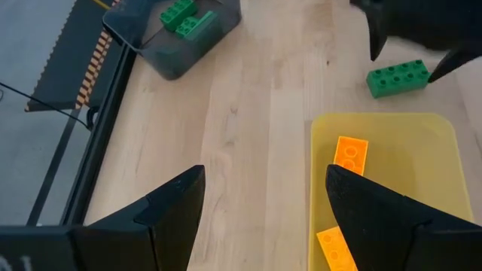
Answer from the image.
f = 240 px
If the gripper visits the green block at pixel x=397, y=79 and then comes home, is the homeward part of the trip rightward as seen from the wrist camera?

No

If the photo were mistakenly rotated 180 degrees and then flipped left-to-right, which side of centre would the green block at pixel x=397, y=79 be on, left or right?

Right

